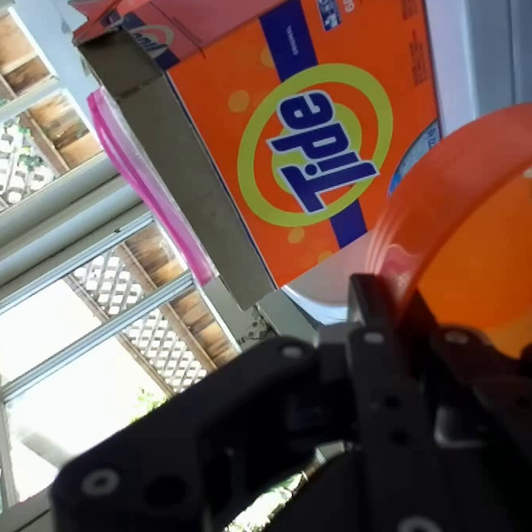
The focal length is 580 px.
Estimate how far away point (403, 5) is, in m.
0.395
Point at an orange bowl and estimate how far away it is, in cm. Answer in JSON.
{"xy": [461, 263], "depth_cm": 20.4}
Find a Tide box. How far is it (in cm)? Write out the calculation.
Position in the image: (262, 70)
Opposite edges: (159, 177), (422, 14)
Size in the image = √((422 − 159)² + (177 − 14)²) = 309 px
Physical size ≈ 21.6 cm
Depth = focal length × physical size / size in the image = 580 × 21.6 / 309 = 40.5 cm
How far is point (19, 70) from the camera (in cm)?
248.1
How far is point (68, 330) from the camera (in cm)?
126.2
